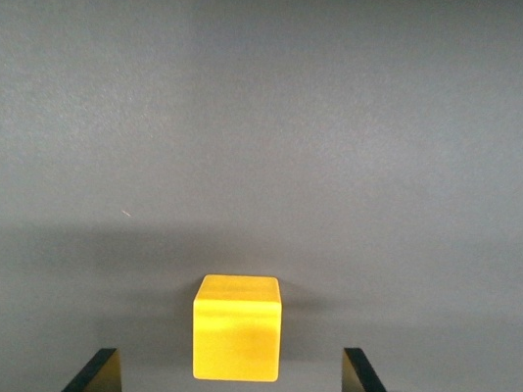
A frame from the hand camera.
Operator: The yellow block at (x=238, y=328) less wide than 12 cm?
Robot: yep
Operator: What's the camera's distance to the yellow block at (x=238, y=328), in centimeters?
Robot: 21.2 cm or so.
